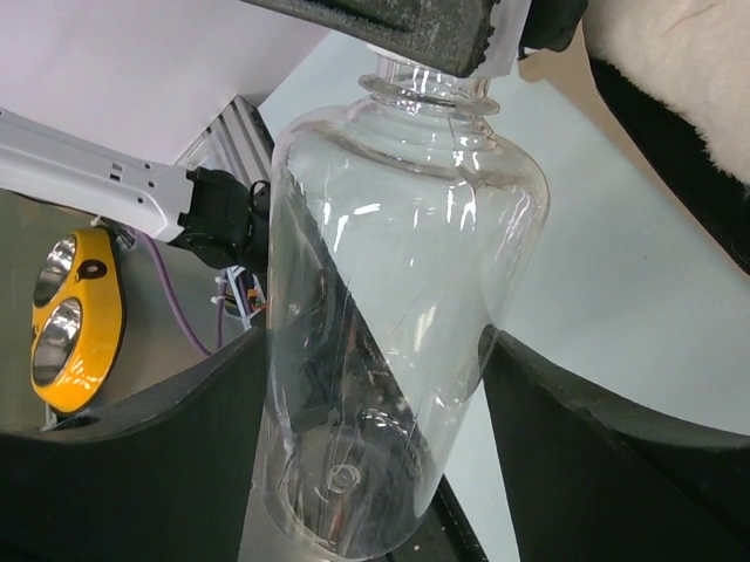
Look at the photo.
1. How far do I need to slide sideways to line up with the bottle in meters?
0.008 meters to the right
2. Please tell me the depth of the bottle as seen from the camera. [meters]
~0.100 meters
